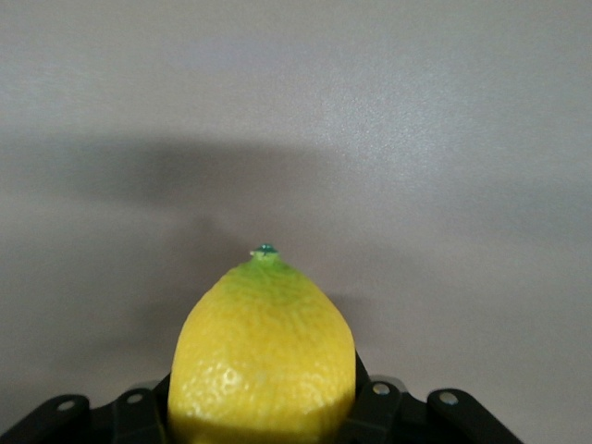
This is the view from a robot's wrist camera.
The lemon at (264, 361) has a depth from the camera of ten centimetres.
Seen from the camera, the spot at (302, 187) lies at a depth of eighteen centimetres.
The spot at (9, 253) sits nineteen centimetres from the camera.
The straight-line distance between the spot at (471, 126) and the lemon at (264, 361) is fifteen centimetres.
Straight-line distance, the spot at (245, 164) to the spot at (276, 211): three centimetres.
